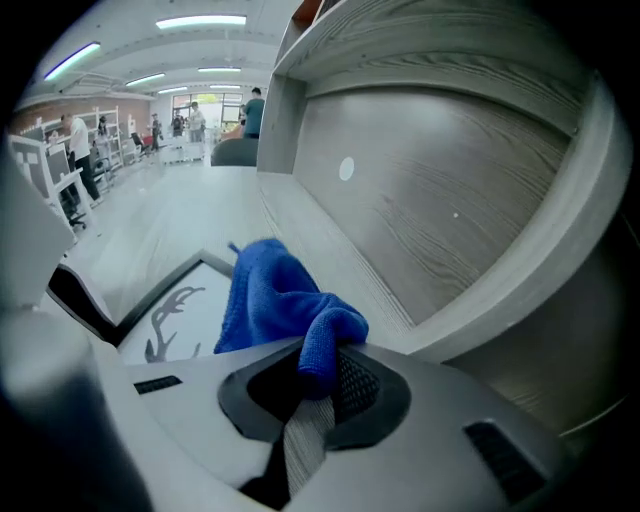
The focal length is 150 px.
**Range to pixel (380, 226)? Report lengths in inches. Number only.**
9.3

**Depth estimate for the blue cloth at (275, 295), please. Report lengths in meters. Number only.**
0.115

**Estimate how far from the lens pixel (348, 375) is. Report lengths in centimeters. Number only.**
7.5

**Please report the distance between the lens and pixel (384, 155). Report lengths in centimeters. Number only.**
20.4

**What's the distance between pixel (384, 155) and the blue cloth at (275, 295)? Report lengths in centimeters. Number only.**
25.6

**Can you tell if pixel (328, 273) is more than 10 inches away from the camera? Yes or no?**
no

